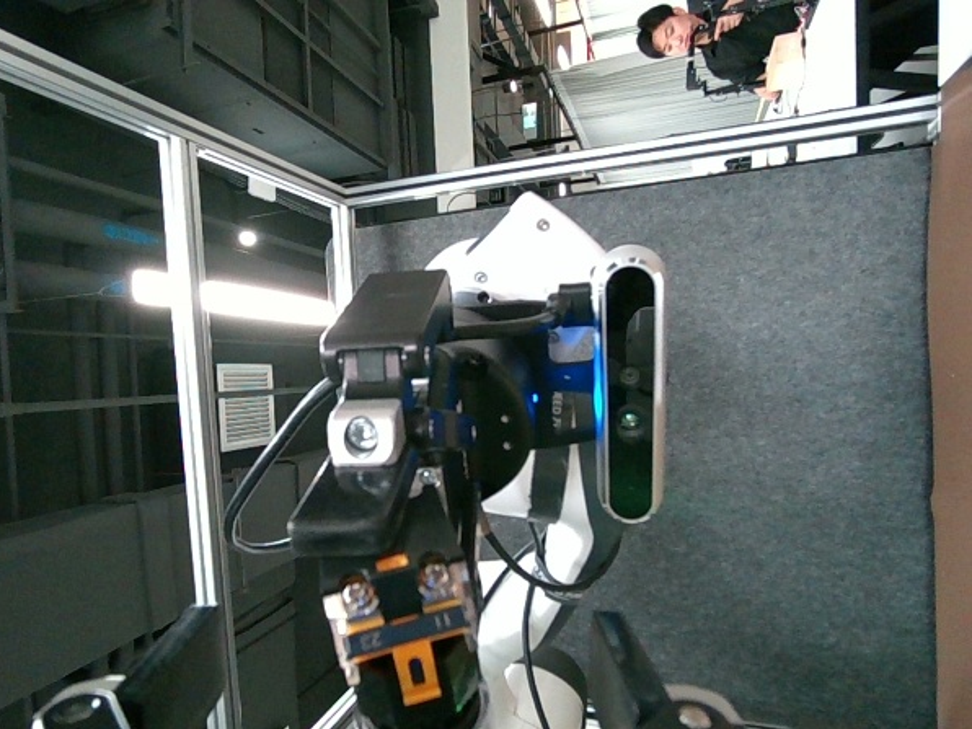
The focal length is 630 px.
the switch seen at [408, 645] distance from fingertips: 25 millimeters.
